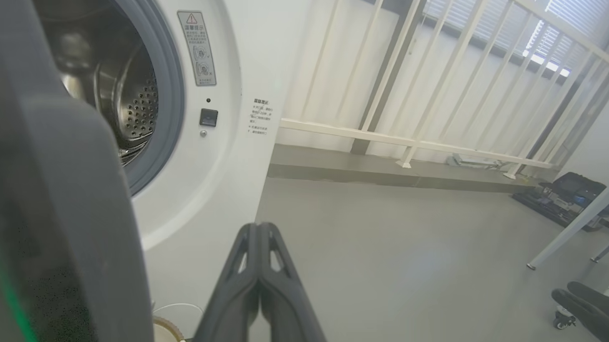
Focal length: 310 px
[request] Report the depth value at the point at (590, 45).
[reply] It's 174.9 centimetres away.
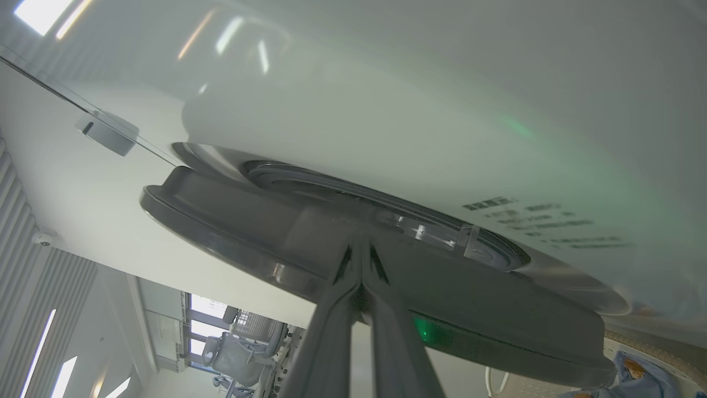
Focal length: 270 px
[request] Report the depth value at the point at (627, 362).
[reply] It's 38.1 centimetres away.
